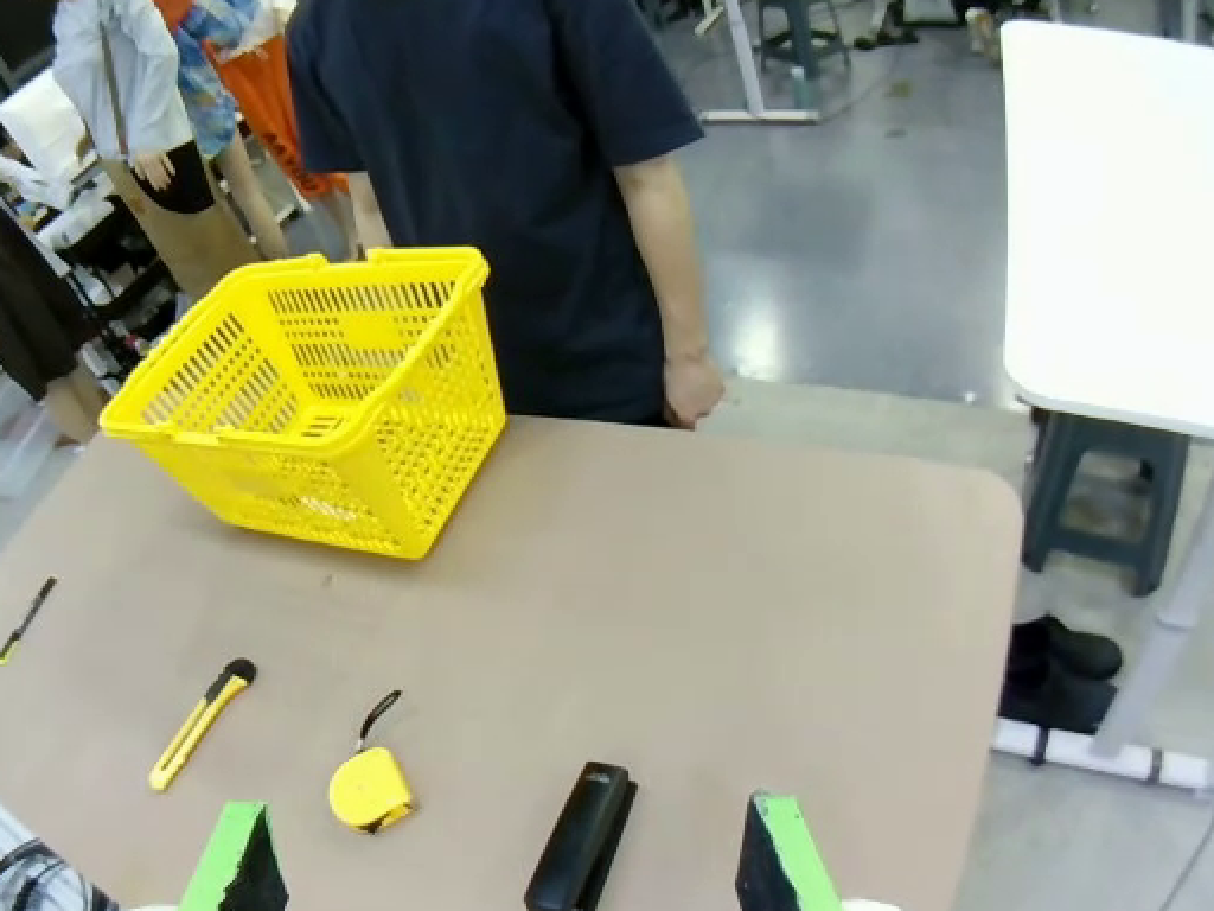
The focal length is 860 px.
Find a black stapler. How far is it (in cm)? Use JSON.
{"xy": [584, 850], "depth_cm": 51.9}
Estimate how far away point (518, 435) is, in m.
0.848
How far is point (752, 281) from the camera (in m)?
2.459
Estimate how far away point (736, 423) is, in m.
2.109
